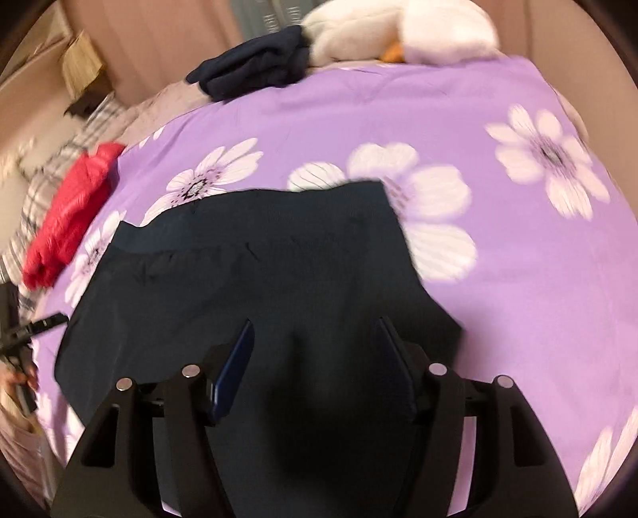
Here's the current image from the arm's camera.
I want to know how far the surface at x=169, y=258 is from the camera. approx. 25.4 centimetres
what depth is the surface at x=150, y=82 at approx. 87.1 centimetres
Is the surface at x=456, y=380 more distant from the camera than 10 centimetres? no
